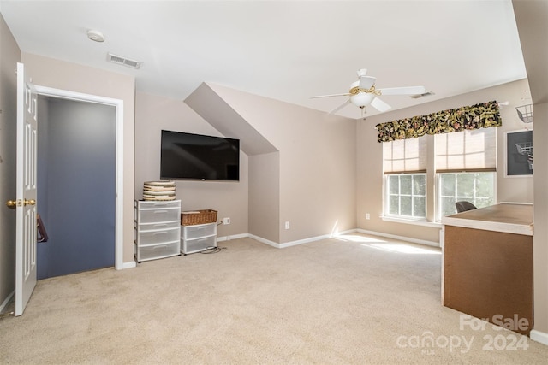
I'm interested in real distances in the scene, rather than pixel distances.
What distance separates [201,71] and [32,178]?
6.61 feet

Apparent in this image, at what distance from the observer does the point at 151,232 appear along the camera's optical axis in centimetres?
340

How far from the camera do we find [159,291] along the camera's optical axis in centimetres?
244

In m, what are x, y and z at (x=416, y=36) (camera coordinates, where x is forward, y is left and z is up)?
(2.28, -1.28, 1.32)

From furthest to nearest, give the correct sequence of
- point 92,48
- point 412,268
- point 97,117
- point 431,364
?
point 97,117, point 412,268, point 92,48, point 431,364

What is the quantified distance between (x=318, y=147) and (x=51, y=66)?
3.80 metres

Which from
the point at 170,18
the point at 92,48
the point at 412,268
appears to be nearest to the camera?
the point at 170,18

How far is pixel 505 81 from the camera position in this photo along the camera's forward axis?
11.0 ft

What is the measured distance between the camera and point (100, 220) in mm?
3725

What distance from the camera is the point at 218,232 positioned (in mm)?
4461

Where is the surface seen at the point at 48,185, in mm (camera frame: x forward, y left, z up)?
(3311, 2942, -45)

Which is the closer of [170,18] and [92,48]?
[170,18]

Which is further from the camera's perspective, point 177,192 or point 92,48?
point 177,192

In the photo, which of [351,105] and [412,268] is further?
[351,105]

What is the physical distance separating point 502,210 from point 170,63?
387 centimetres

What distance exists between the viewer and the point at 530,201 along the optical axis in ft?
10.5

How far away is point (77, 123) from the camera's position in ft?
11.6

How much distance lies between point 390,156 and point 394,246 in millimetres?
1693

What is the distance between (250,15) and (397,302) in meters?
2.73

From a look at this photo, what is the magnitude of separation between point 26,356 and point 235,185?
133 inches

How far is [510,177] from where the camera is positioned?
337cm

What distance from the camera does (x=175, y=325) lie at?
188 centimetres

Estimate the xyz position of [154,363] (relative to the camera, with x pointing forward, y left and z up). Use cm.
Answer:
(148, 70, -106)
